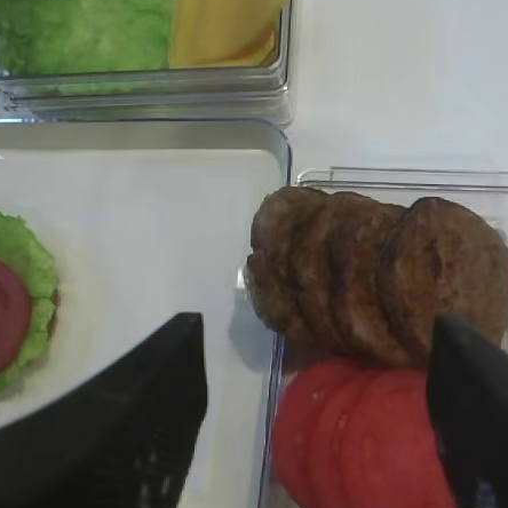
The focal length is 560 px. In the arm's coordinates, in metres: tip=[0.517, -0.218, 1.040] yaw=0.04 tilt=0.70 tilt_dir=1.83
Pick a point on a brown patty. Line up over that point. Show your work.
Brown patty: pixel (444, 260)
Spot straight below the gripper: (377, 389)
Offset right in the image ≈ 0.039 m
Offset up in the image ≈ 0.067 m
Image right, in the arm's axes = (cos(yaw), sin(yaw)) = (cos(0.04), sin(0.04)) = (0.999, 0.040)
Image up, in the arm's axes = (-sin(yaw), cos(yaw)) = (-0.040, 0.999)
Move = offset right × image right + offset up × image up = 0.039 × (0.999, 0.040) + 0.067 × (-0.040, 0.999) = (0.036, 0.068) m
Target = tip + move = (0.517, -0.218) + (0.036, 0.068) = (0.553, -0.150) m
Length of the move = √(0.036² + 0.068²) = 0.077 m
Already lined up (within 0.02 m)? 0.077 ≥ 0.02, so no
